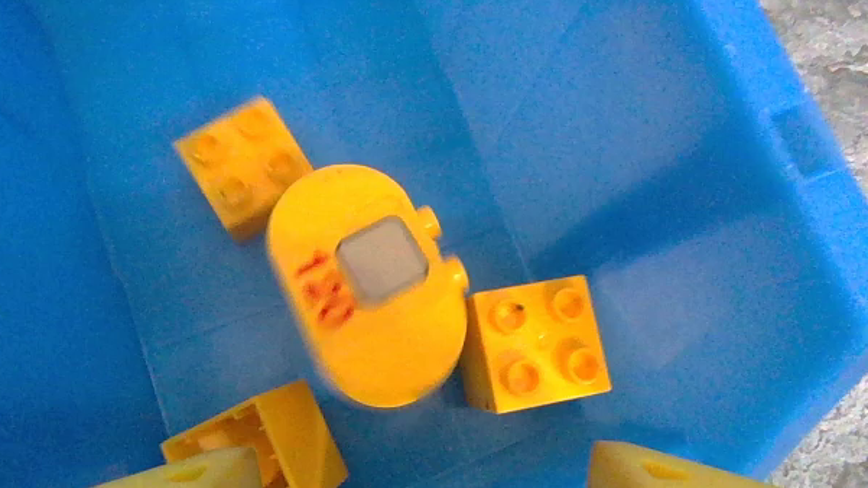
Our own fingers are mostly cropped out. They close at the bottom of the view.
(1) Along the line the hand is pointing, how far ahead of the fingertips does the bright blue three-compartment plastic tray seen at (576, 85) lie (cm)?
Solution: 7.4
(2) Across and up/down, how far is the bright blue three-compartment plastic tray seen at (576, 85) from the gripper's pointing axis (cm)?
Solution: right 3.8 and up 5.1
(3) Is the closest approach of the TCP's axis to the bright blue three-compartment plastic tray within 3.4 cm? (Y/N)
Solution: N
